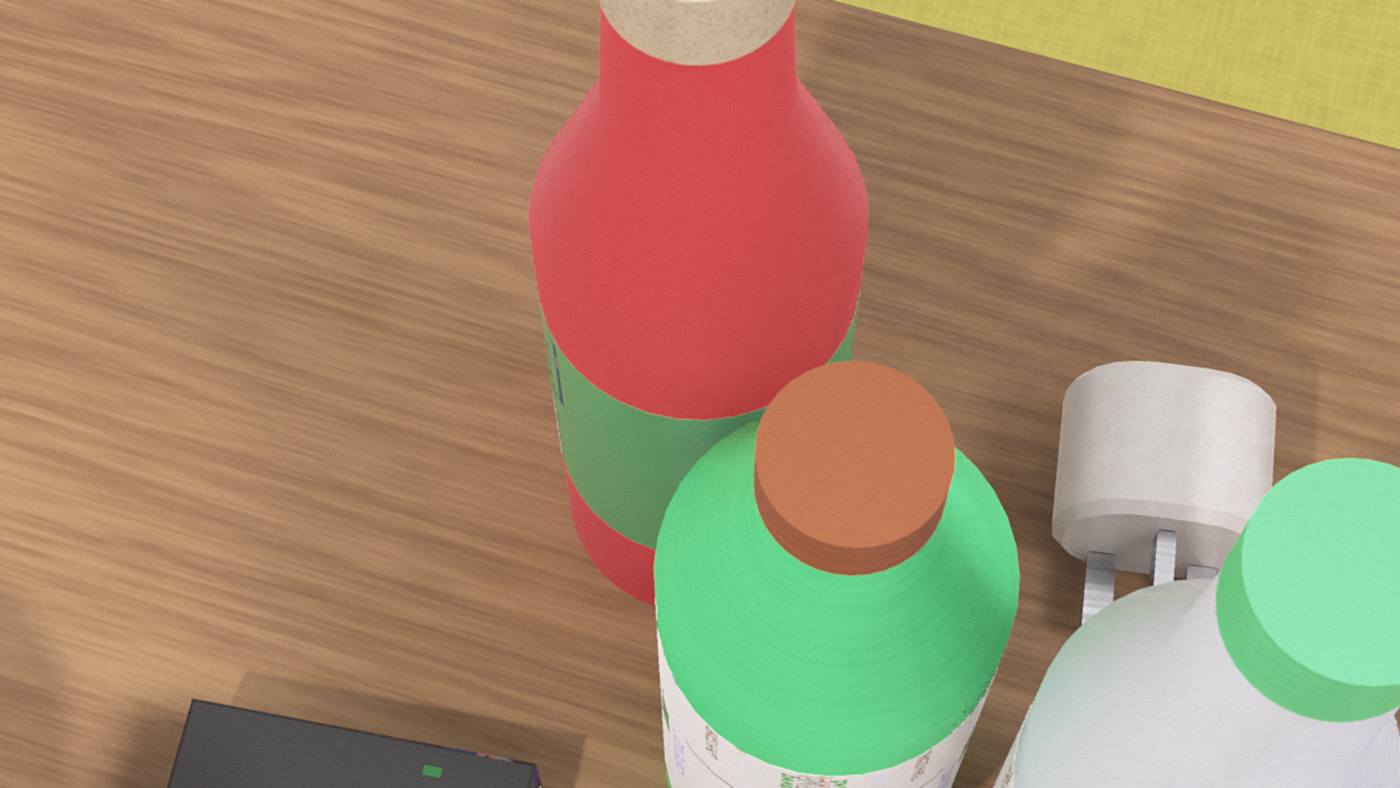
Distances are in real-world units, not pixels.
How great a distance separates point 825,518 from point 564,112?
25.5 cm

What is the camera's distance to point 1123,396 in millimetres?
519

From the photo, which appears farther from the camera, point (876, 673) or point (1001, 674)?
point (1001, 674)

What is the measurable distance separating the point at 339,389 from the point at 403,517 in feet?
0.117

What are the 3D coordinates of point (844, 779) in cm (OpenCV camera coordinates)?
(2.5, 6.7, 41.9)

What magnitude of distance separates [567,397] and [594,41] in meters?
0.164

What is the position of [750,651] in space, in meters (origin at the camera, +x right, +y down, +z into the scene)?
(0.008, 0.042, 0.392)

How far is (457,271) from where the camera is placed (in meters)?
0.575

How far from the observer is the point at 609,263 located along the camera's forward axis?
1.321 ft

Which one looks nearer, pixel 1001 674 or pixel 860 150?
pixel 1001 674

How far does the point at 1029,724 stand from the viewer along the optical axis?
394mm

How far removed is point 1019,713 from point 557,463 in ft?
0.390

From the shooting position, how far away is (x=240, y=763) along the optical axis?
500mm

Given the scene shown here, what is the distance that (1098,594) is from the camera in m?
0.530

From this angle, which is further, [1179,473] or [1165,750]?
[1179,473]

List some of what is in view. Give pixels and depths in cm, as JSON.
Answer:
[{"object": "bottle", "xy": [831, 593], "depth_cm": 37.7}]

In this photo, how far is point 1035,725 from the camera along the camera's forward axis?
1.274 ft

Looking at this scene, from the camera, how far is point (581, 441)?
47.4 cm
